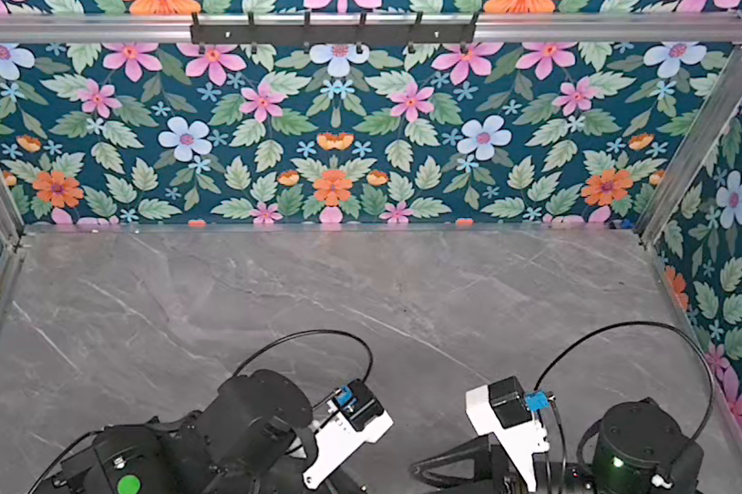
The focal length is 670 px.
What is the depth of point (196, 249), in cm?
120.7
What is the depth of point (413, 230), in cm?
124.5
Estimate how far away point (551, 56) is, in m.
1.01
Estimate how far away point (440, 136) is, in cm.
112.2
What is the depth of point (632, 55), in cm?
100.5
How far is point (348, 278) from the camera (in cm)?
116.1
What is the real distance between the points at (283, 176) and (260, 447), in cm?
77.0
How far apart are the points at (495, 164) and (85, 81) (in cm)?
69.2
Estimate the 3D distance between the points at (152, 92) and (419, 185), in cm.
48.8
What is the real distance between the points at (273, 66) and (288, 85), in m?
0.04
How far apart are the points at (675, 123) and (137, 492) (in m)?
1.06
